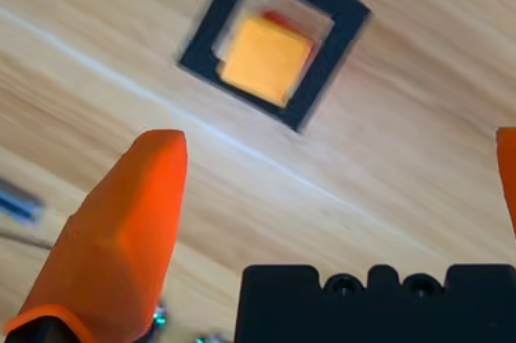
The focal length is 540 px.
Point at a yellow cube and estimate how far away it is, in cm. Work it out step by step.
Location: (268, 54)
Opposite edges: (230, 43), (299, 73)
Size in the image = √((299 − 230)² + (73 − 43)²) = 75 px
Actual size ≈ 4.2 cm
Depth = focal length × actual size ÷ size in the image = 540 × 4.2 ÷ 75 = 30.2 cm
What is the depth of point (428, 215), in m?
0.407
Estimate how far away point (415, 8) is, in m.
0.378
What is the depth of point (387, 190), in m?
0.403
